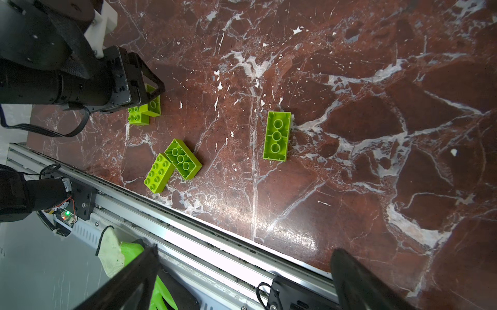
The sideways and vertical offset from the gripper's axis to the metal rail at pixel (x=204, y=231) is 64 millimetres left and 162 millimetres down.
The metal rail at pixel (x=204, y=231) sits 236 millimetres from the gripper's fingertips.
